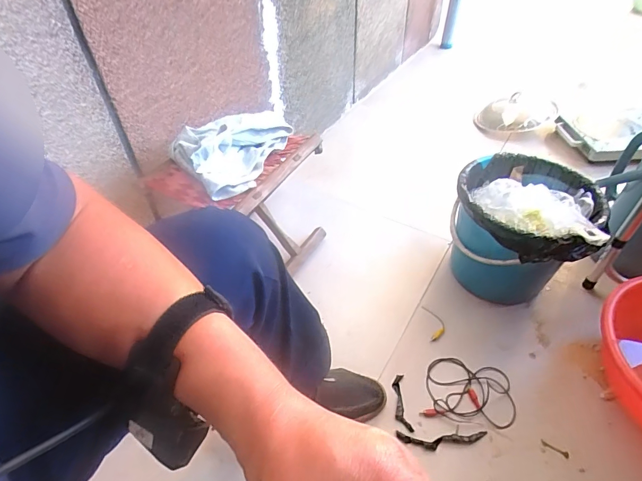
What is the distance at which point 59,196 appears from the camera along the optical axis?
0.259 m

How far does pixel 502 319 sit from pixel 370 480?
751 mm

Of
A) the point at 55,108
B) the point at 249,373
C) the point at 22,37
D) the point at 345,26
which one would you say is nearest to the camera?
the point at 249,373

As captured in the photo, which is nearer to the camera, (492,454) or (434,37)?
(492,454)

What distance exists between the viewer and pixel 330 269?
3.178 feet

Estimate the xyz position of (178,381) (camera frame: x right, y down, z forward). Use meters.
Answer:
(-0.089, 0.088, 0.245)

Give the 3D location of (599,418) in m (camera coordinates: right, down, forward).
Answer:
(0.497, 0.317, 0.699)

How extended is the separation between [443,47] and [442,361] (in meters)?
1.305

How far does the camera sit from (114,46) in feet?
2.253

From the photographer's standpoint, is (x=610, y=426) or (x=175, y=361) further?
(x=610, y=426)

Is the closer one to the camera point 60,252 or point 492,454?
point 60,252

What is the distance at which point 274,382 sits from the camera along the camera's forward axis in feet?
0.788

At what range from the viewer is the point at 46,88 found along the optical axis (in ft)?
2.094

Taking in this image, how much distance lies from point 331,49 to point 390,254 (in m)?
0.640

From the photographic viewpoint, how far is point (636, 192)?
77.6 centimetres

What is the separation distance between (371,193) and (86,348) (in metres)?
1.670

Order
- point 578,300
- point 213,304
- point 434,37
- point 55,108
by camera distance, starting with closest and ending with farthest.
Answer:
1. point 213,304
2. point 55,108
3. point 578,300
4. point 434,37

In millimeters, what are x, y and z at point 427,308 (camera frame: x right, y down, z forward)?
(237, 152, 873)

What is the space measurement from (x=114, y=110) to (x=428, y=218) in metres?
1.529

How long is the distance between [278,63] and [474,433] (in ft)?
3.358

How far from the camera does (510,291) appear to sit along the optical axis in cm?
85.0

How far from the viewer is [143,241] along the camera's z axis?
0.948 ft

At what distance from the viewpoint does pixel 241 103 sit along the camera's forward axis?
1028 mm
